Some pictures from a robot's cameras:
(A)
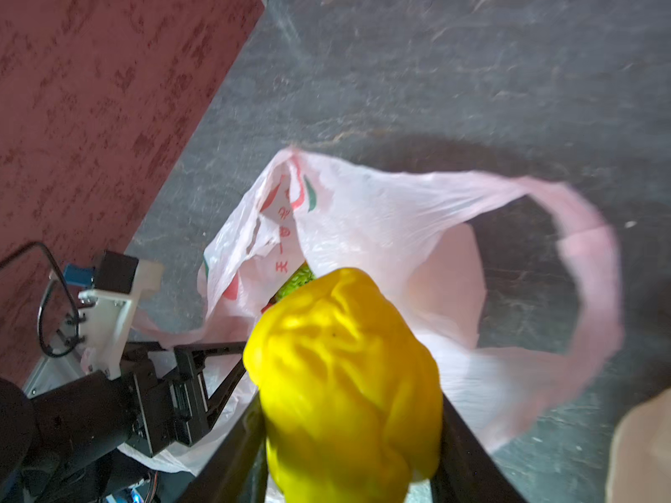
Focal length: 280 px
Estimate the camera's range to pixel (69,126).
17.7 inches

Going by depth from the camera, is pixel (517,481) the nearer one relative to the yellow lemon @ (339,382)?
no

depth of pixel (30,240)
18.1 inches

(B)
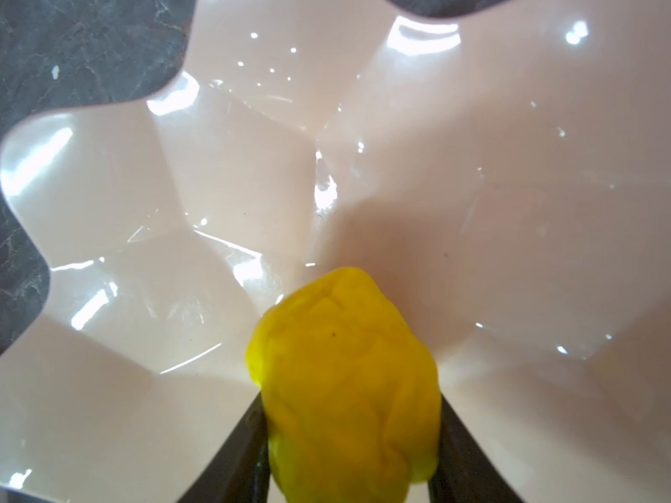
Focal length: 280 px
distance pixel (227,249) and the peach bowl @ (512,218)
4.7 inches

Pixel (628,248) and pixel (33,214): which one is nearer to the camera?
pixel (628,248)

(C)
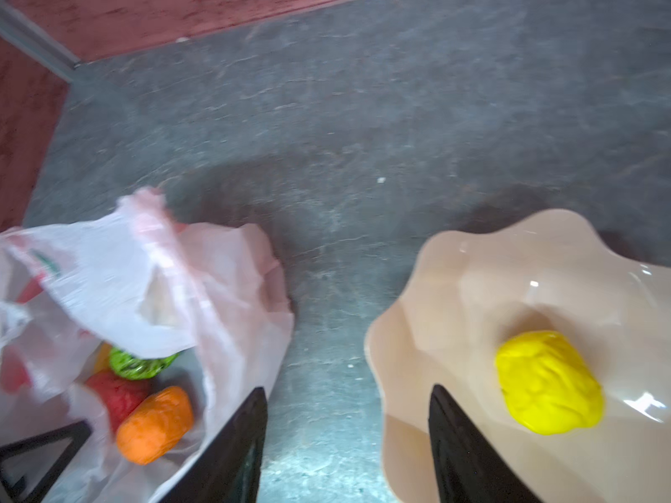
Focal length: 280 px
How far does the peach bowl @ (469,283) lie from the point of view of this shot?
10.2 inches

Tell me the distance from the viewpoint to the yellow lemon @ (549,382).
7.7 inches

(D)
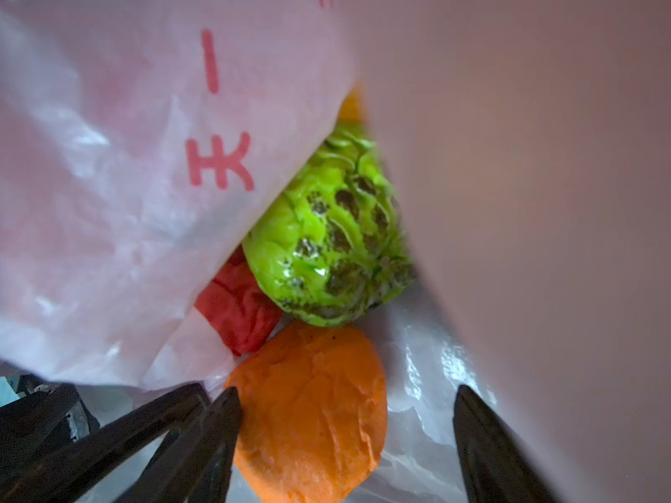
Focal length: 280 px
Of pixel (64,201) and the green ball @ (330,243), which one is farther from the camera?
the green ball @ (330,243)

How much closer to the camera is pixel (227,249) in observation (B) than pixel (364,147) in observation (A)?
10.4 inches

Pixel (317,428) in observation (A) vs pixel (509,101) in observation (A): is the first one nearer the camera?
yes

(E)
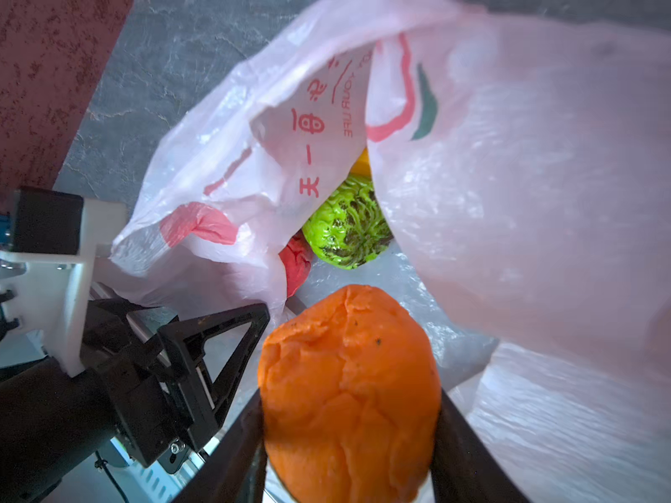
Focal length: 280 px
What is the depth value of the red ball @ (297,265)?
8.7 inches

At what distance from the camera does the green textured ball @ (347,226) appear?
7.5 inches

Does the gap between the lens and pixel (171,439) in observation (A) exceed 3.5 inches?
yes

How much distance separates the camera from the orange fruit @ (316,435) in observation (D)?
3.9 inches

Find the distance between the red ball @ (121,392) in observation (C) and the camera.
12.7 inches

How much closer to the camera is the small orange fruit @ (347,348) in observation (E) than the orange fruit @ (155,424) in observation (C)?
8.2 inches

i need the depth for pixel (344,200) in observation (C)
13.7 inches

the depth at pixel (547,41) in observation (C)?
12.4 inches

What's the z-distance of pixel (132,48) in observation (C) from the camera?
22.1 inches

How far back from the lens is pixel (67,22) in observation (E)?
14.2 inches

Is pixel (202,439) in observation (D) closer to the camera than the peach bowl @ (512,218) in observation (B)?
yes

